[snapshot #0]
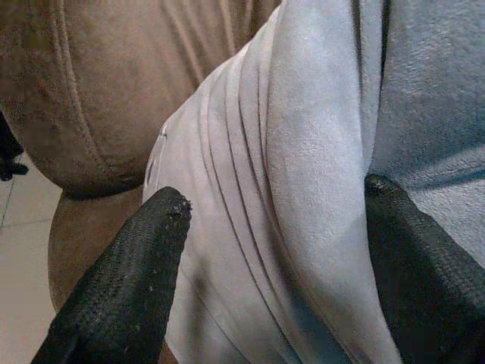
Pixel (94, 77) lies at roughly 29.0 cm from the camera.
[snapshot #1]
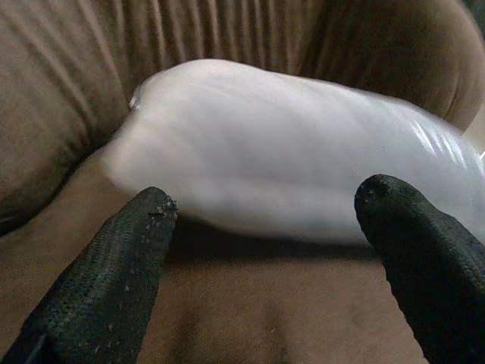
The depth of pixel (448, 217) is 7.4 cm.
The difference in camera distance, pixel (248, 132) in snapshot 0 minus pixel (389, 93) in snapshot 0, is 3.1 cm.
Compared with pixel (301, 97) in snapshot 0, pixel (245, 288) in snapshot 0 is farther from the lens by 4.4 cm.
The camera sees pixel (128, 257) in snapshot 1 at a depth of 6.8 cm.
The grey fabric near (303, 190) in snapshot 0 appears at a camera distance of 8.1 cm.
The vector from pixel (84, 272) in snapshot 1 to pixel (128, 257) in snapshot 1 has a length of 0.9 cm.
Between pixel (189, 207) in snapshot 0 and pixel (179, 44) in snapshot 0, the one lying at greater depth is pixel (179, 44) in snapshot 0.
